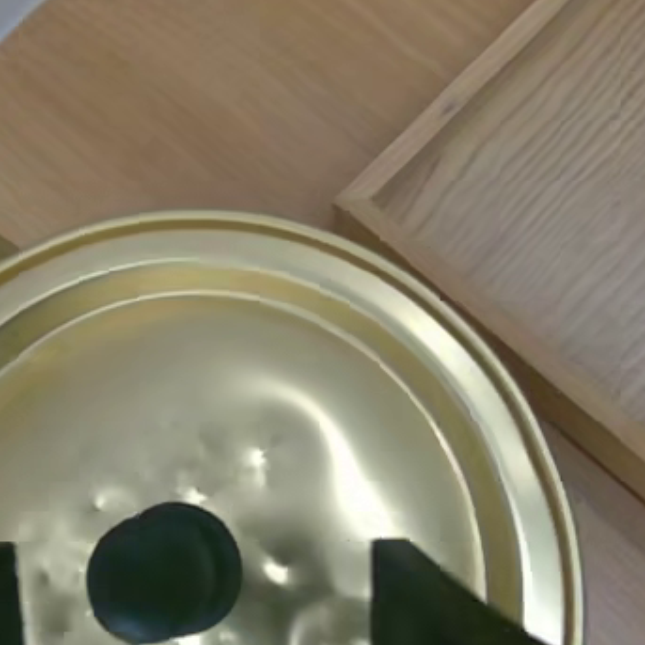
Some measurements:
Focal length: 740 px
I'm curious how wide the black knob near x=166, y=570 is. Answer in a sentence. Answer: To grasp the black knob near x=166, y=570, the gripper must open about 3.0 cm.
